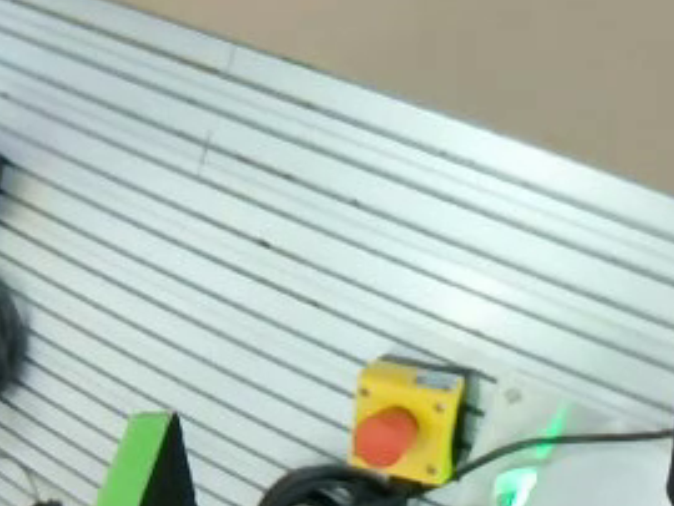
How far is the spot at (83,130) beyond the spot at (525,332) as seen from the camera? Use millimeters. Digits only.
133
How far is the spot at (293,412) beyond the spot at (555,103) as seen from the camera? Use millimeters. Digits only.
269
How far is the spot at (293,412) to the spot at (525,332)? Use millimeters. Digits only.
215
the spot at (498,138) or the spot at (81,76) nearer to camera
spot at (498,138)
